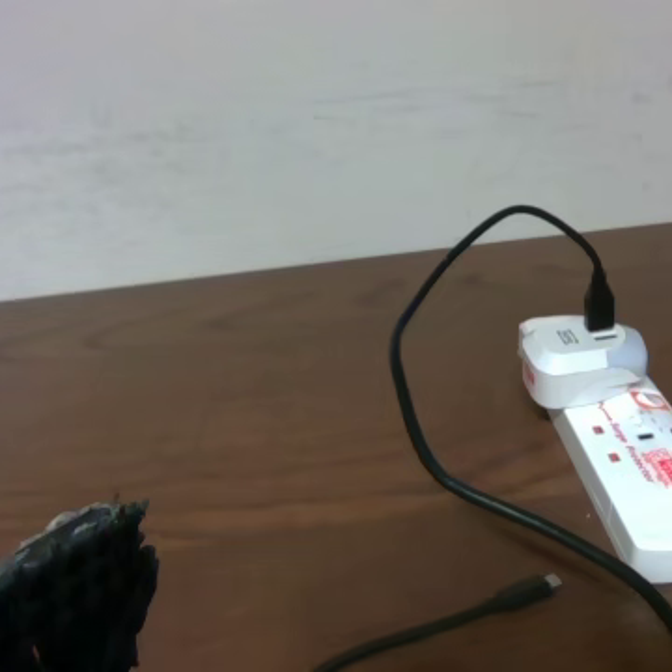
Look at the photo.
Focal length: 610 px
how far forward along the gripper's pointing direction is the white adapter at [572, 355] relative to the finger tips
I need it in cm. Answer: around 23.5 cm
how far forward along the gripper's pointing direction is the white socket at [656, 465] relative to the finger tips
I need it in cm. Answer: around 17.8 cm
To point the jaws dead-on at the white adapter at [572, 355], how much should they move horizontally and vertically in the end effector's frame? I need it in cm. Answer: 8.0 cm right; 8.2 cm down
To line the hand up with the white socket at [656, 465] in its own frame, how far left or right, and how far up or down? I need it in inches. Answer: 4.5 in right; 4.5 in down
